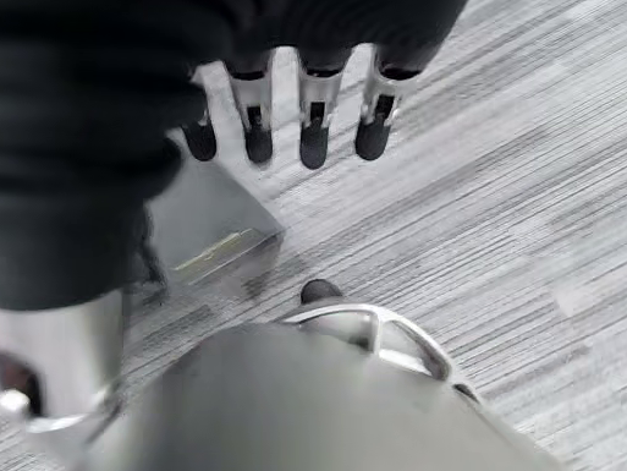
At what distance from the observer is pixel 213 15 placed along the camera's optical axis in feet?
0.21

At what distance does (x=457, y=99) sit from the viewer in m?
0.61

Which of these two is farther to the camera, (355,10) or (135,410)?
(135,410)

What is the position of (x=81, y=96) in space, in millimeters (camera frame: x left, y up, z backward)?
(47, 28, -76)

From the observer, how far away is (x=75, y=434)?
0.698 ft

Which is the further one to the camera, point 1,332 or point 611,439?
point 611,439

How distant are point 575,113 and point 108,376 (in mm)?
671

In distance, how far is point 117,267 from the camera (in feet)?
0.45

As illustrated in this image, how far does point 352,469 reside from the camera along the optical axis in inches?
4.25

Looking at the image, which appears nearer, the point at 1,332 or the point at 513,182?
the point at 1,332

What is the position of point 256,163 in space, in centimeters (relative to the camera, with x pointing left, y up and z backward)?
(2.8, 3.5, -18.8)

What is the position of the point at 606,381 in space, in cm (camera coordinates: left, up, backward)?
(-40.0, -20.0, -55.1)

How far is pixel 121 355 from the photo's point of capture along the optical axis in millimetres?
192

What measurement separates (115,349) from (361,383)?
0.12 meters

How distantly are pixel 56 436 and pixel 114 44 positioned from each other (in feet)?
0.77

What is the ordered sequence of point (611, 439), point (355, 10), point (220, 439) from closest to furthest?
point (355, 10) → point (220, 439) → point (611, 439)

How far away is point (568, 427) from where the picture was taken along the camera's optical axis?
549mm

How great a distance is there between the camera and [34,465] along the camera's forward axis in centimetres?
54.7

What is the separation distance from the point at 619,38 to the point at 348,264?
0.50 m

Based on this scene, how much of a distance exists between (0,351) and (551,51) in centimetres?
72.7

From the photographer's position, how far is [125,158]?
0.10 meters

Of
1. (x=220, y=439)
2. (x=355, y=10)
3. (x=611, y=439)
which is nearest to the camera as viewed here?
(x=355, y=10)

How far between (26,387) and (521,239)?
599mm
